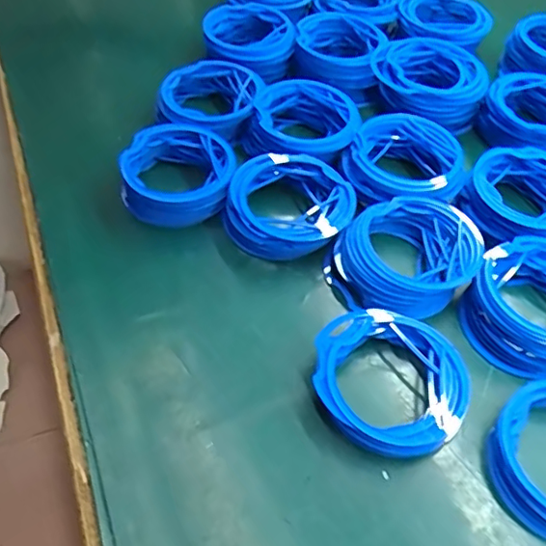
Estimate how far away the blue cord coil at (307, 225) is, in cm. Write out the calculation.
Opposite edges: (224, 207), (356, 207)
True size ≈ 11.1 cm
Apparent size = 356 - 224 = 132 px
Focal length ≈ 560 px
Distance from the camera = focal length * true size / apparent size = 560 * 11.1 / 132 = 47.1 cm
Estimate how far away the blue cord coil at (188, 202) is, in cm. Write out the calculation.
Opposite edges: (119, 168), (236, 168)
True size ≈ 10.3 cm
Apparent size = 236 - 119 = 117 px
Distance from the camera = focal length * true size / apparent size = 560 * 10.3 / 117 = 49.3 cm
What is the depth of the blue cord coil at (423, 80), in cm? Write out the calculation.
Opposite edges: (372, 57), (481, 100)
True size ≈ 12.1 cm
Apparent size = sqrt((481 - 372)^2 + (100 - 57)^2) = 117 px
Distance from the camera = focal length * true size / apparent size = 560 * 12.1 / 117 = 57.9 cm
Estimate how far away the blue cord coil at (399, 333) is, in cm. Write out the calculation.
Opposite edges: (312, 383), (470, 383)
True size ≈ 10.9 cm
Apparent size = 470 - 312 = 158 px
Distance from the camera = focal length * true size / apparent size = 560 * 10.9 / 158 = 38.6 cm
